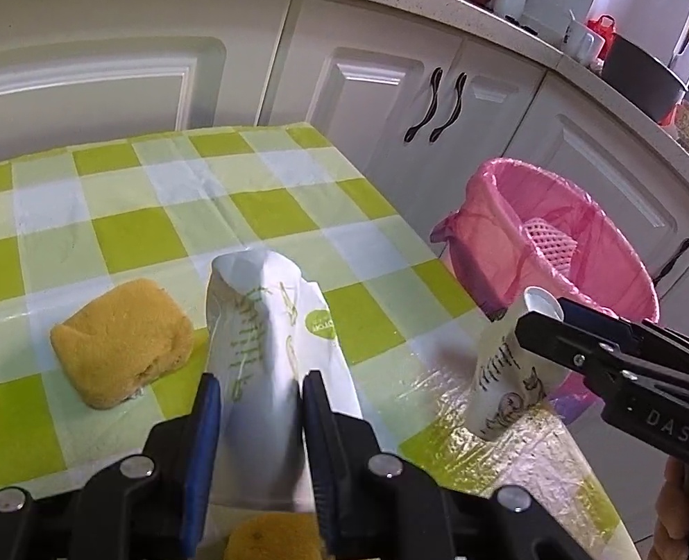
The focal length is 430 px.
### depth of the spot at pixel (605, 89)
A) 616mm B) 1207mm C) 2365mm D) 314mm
A

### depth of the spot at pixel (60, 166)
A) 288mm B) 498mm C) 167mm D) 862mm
A

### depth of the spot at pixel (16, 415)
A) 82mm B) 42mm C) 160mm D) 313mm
C

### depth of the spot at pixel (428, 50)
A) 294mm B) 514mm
B

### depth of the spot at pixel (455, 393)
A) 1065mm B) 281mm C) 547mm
B

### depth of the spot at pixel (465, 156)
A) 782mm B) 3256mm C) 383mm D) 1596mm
A

